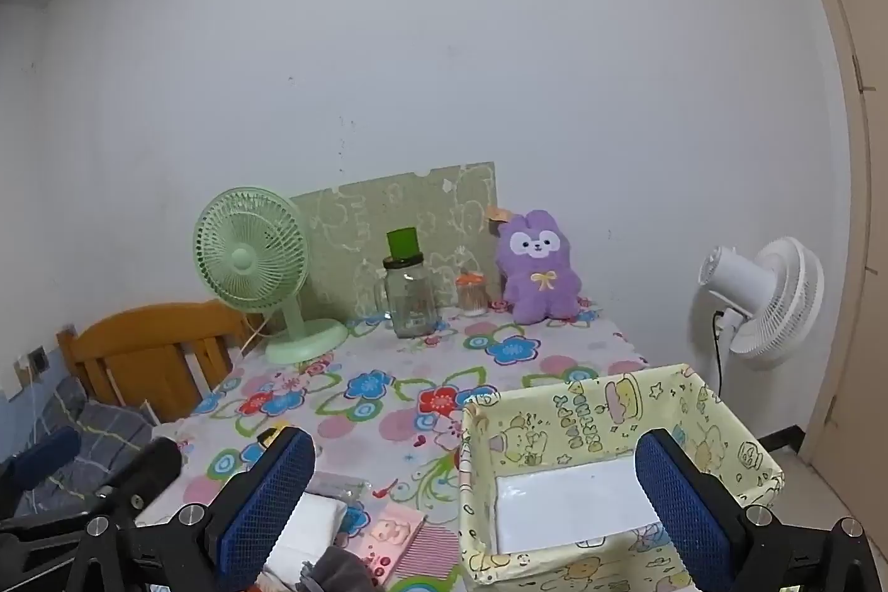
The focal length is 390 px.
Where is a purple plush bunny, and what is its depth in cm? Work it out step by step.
Position in the image: (541, 285)
Opposite edges: (504, 273), (569, 261)
Apparent size = √((569 - 504)² + (273 - 261)²) = 66 px
Real size ≈ 11.7 cm
Distance from the camera = focal length · real size / apparent size = 390 · 11.7 / 66 = 69.1 cm
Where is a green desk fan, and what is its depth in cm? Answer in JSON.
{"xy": [251, 245], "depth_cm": 51.9}
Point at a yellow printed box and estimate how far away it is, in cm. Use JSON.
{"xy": [579, 422], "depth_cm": 30.4}
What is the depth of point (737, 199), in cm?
72.5
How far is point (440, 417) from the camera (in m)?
0.444
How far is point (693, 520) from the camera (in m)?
0.070
